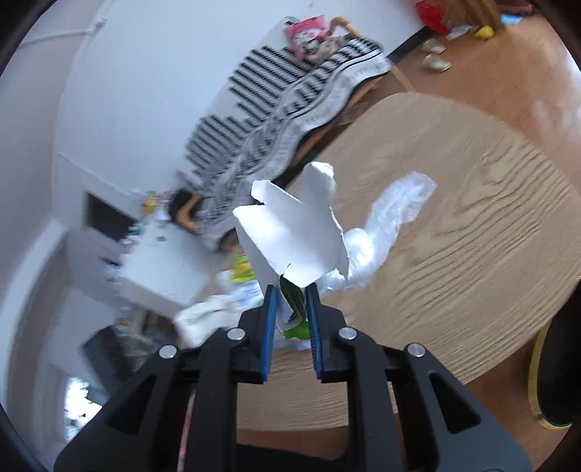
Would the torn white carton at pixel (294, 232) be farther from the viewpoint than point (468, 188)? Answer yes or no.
no
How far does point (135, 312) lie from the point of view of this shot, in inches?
99.8 inches
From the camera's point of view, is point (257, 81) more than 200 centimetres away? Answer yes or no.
no
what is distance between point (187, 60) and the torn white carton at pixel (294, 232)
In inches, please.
74.1 inches
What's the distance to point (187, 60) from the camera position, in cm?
116.3 centimetres
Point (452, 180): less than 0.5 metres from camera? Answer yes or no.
yes
